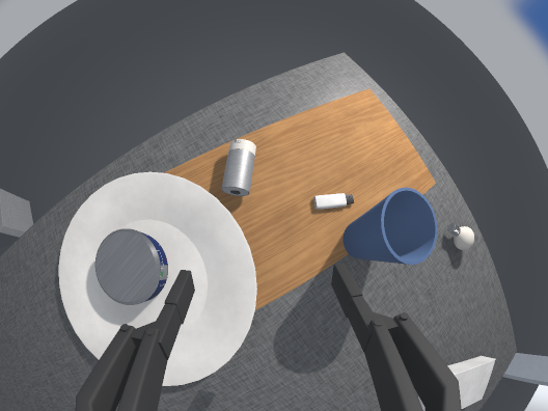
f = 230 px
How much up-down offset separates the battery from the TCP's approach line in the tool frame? up: 5.4 centimeters
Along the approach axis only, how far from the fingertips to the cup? 8.2 centimeters
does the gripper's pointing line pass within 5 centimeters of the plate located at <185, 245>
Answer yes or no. no
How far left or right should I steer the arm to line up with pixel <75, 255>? left: 24.0 centimeters
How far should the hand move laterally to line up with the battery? left: 2.4 centimeters
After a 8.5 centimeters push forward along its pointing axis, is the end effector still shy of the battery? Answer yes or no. yes
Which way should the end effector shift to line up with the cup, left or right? right
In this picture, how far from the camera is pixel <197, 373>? 19.8 centimeters
